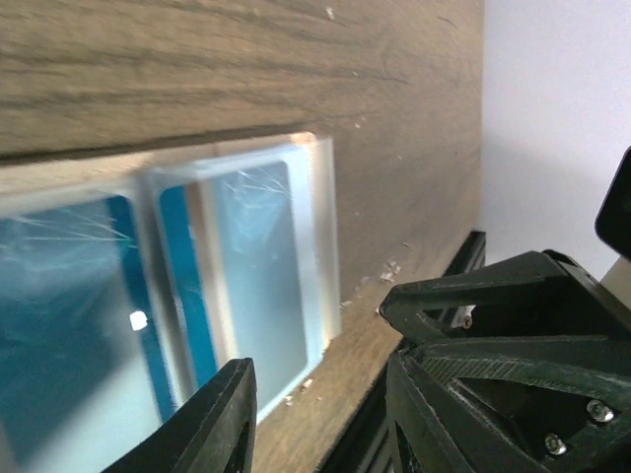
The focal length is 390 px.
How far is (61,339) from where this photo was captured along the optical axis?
84 millimetres

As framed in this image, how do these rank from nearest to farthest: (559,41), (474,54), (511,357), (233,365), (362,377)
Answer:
(233,365), (511,357), (362,377), (474,54), (559,41)

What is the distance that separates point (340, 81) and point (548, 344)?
150 mm

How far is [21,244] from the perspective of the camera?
76 millimetres

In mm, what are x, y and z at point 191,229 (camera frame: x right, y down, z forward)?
(-37, -3, 111)

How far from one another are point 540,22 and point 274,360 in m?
0.595

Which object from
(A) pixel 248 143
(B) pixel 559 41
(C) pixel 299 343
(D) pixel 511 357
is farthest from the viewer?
(B) pixel 559 41

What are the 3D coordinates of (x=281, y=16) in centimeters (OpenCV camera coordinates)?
(-1.5, -8.9, 15.2)

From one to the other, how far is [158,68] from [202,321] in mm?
75

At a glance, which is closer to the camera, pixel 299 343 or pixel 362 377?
pixel 299 343

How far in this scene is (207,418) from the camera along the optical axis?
0.064 meters

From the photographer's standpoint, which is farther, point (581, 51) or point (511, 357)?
point (581, 51)

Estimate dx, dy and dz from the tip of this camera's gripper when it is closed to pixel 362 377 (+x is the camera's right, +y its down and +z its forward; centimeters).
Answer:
(2.7, 5.5, 15.5)

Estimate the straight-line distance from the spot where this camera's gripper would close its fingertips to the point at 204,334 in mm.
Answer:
44

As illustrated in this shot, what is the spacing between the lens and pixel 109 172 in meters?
0.093

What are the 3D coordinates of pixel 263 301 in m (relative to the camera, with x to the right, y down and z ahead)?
(-0.020, 0.022, 0.141)

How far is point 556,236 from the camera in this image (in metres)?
0.595

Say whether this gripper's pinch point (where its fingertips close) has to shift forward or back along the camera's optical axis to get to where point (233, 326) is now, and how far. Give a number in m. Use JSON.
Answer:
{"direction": "forward", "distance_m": 0.034}

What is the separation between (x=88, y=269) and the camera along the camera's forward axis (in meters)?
0.088

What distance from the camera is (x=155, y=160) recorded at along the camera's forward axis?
106mm

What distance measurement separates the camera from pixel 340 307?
214 millimetres

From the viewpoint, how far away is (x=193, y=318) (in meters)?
0.115

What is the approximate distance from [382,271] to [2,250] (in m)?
0.219

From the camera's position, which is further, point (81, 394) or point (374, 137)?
point (374, 137)

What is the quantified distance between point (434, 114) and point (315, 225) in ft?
0.762

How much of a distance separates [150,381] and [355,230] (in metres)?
0.144

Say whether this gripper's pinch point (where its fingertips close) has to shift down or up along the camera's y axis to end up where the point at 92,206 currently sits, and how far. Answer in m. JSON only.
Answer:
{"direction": "up", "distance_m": 0.042}
